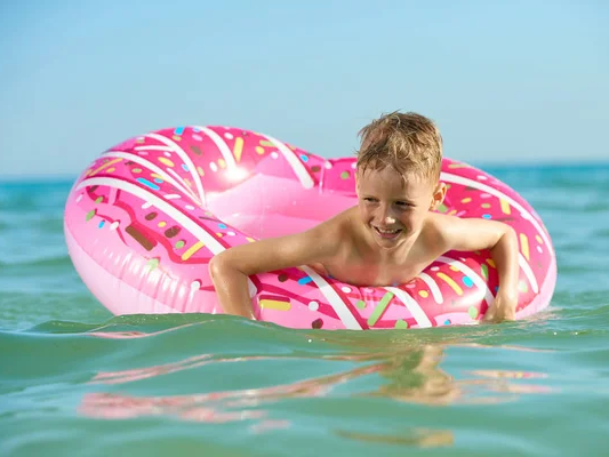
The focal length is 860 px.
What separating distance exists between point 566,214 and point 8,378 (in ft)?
31.2

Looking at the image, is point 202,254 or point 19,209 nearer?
point 202,254

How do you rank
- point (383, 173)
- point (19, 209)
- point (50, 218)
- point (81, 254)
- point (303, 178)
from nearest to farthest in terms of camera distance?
point (383, 173) < point (81, 254) < point (303, 178) < point (50, 218) < point (19, 209)

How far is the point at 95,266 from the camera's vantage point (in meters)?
3.64

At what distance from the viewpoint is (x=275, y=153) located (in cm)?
466

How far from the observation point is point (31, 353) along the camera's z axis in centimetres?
277

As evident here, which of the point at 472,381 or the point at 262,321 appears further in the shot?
the point at 262,321

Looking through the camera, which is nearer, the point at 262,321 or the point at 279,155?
the point at 262,321

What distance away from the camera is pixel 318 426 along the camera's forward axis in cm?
197

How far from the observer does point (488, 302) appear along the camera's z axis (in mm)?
3424

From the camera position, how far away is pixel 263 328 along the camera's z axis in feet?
9.54

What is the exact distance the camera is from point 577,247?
7.36 meters

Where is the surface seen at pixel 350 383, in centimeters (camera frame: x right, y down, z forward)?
(12, 41, 229)

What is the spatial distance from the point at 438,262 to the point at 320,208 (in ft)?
3.77

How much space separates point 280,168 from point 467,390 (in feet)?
8.40

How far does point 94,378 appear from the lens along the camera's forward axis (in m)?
2.47

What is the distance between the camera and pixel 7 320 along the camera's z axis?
14.1 feet

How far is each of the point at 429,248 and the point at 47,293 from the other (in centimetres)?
300

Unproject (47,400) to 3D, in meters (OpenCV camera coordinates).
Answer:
(-0.68, 0.45, 2.28)

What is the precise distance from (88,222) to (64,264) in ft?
10.8

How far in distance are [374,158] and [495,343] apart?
0.74 meters

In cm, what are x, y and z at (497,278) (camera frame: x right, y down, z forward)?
(79, 20, 350)

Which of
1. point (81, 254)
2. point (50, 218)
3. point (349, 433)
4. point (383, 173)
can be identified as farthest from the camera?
point (50, 218)
